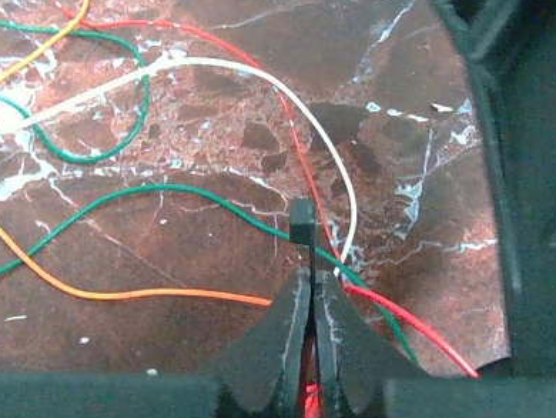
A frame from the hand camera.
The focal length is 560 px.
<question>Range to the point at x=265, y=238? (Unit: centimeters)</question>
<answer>20.6</answer>
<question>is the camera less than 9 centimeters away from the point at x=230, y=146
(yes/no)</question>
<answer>no</answer>
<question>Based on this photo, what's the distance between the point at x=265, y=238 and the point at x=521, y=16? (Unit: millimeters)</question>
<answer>117</answer>
